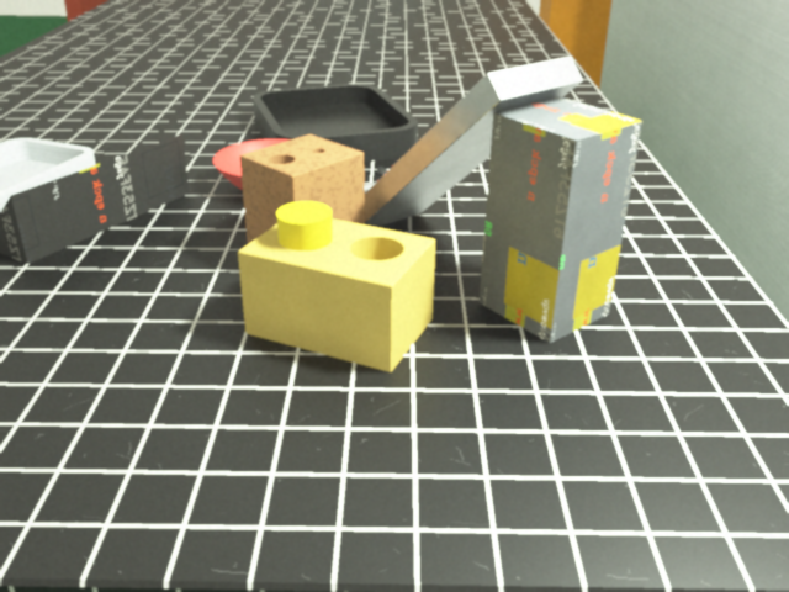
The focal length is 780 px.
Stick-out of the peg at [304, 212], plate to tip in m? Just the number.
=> 0.016
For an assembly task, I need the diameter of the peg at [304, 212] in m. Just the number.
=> 0.030
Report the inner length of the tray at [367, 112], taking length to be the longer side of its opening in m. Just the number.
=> 0.150
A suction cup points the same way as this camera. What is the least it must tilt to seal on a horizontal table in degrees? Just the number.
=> 60
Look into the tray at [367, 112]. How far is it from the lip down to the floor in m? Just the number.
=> 0.018
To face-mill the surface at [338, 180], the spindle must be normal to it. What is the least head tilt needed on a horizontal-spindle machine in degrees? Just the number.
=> 0
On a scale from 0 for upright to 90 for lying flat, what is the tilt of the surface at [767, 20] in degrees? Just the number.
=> 0
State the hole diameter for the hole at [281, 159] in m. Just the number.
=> 0.018
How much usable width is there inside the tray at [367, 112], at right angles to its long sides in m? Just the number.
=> 0.118
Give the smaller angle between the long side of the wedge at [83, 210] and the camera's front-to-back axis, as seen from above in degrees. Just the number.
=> 32
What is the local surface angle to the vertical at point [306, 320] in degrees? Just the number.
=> 0
